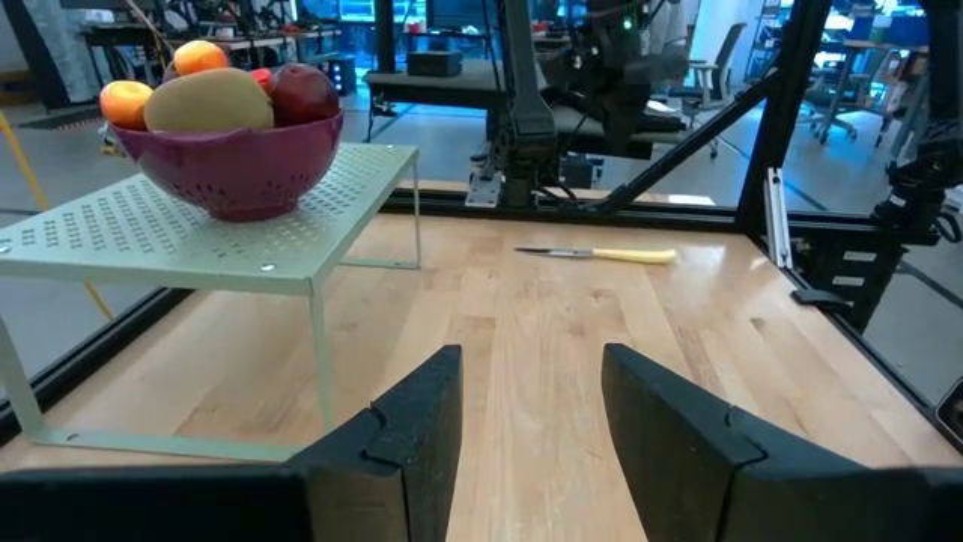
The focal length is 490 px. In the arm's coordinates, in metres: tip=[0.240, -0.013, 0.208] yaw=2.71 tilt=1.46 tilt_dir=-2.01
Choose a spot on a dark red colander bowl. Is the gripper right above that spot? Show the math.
Dark red colander bowl: pixel (226, 158)
Spot straight below the gripper: below the image
Gap right in the image ≈ -0.165 m
Gap up in the image ≈ 0.198 m
Image right, in the arm's axes = (cos(yaw), sin(yaw)) = (cos(2.71), sin(2.71)) = (-0.908, 0.418)
Image up, in the arm's axes = (-sin(yaw), cos(yaw)) = (-0.418, -0.908)
Move = gap right × image right + gap up × image up = -0.165 × (-0.908, 0.418) + 0.198 × (-0.418, -0.908) = (0.067, -0.249) m
Goal = tip + move = (0.240, -0.013) + (0.067, -0.249) = (0.307, -0.262) m
Distance to move = √(0.067² + (-0.249)²) = 0.258 m
Lined up (within 0.02 m)? 0.258 ≥ 0.02, so no
